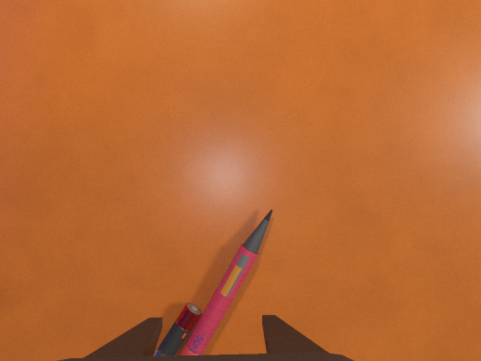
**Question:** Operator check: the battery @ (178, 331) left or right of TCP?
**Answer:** Left.

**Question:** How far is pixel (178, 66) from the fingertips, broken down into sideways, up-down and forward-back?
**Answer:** About 2.9 cm to the left, 14.3 cm up and 10.5 cm forward.

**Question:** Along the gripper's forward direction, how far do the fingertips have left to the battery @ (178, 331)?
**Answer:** 9.5 cm ahead.

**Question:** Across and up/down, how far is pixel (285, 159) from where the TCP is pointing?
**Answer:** I'd say 5.1 cm to the right and 7.4 cm up.

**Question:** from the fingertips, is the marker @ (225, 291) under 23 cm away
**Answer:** yes

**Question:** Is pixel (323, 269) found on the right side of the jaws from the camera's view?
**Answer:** yes

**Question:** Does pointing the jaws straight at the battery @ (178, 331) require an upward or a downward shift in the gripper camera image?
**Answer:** Go down to aim at the battery @ (178, 331).

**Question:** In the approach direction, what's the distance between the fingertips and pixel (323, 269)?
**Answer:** Pixel (323, 269): 11.1 cm.

